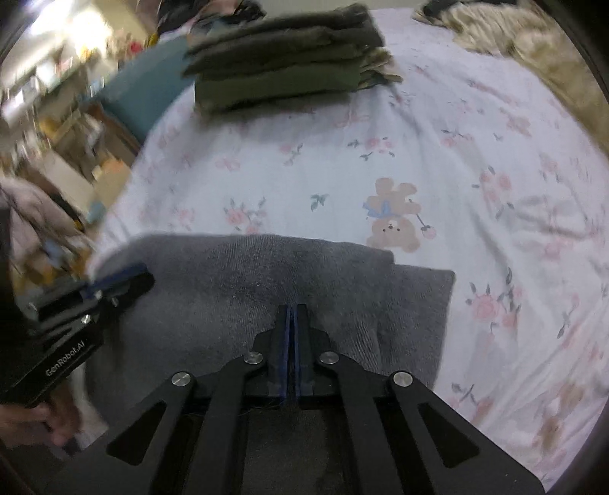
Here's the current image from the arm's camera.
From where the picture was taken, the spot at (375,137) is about 0.239 m away.
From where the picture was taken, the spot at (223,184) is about 0.285 m away.
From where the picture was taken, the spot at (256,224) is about 0.228 m away.
